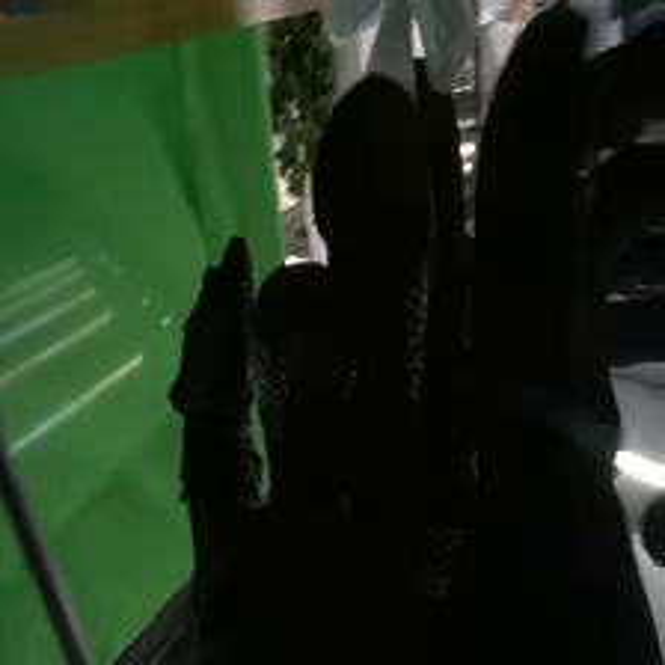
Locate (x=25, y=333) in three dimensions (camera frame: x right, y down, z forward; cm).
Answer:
(-91.1, 0.6, 97.6)

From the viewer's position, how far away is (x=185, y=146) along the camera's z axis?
120.8 centimetres

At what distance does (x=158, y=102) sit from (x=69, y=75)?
24.0 cm

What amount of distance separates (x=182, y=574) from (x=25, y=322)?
743 millimetres

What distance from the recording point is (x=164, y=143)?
1162 millimetres

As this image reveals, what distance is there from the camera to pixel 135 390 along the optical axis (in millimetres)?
1189

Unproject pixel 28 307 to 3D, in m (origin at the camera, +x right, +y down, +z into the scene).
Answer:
(-0.901, -0.038, 0.974)

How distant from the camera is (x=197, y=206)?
1.25 m

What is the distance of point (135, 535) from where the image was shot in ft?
4.04

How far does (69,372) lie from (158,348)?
0.26 metres

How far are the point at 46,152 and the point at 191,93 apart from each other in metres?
0.44

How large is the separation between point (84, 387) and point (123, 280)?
8.99 inches

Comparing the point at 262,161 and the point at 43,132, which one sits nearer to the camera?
the point at 43,132

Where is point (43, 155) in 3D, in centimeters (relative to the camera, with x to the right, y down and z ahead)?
(-84.5, -28.3, 96.0)

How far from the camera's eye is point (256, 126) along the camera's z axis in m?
1.35

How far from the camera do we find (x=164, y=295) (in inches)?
47.89

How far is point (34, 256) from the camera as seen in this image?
0.97m

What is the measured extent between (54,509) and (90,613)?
0.837ft

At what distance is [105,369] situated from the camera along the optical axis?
3.676 feet
